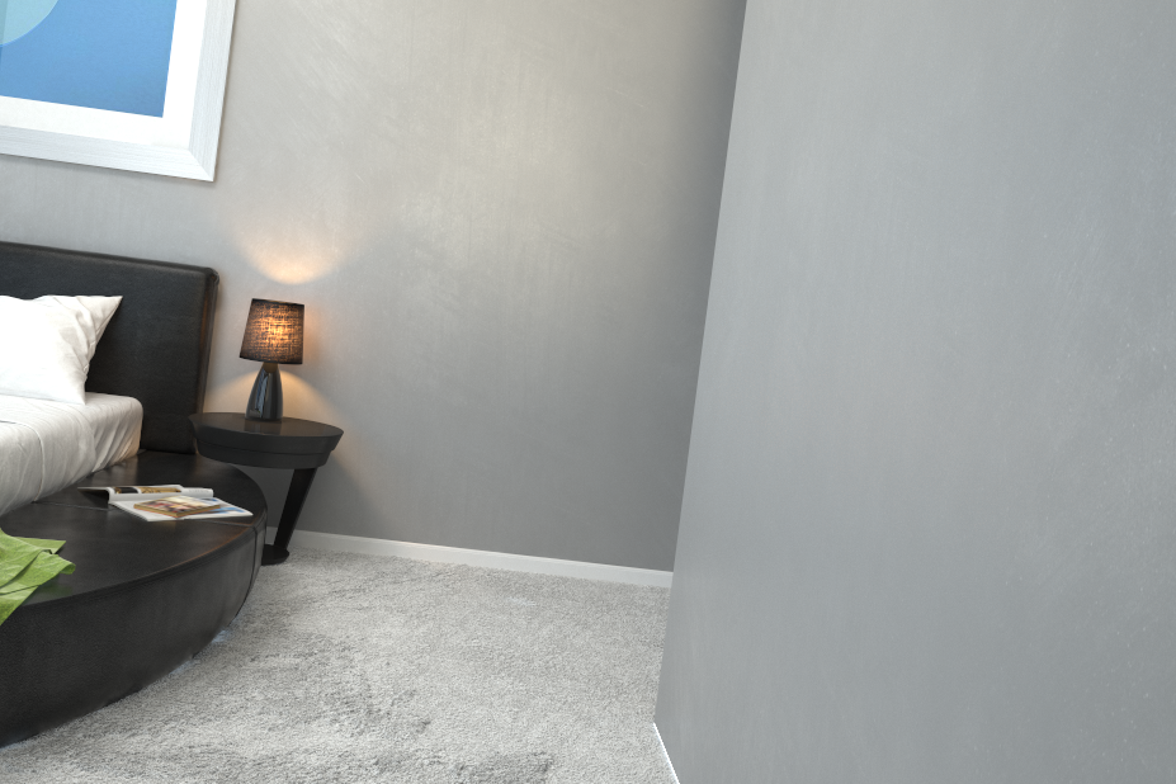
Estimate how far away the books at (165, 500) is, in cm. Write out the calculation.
Edge pixels: (78, 489), (251, 515)
Physical size ~ 47.1 cm
Size in the image = sqrt((251 - 78)**2 + (515 - 489)**2) = 175 px
Focal length ~ 1130 px
Distance = focal length * physical size / size in the image = 1130 * 47.1 / 175 = 304.1 cm
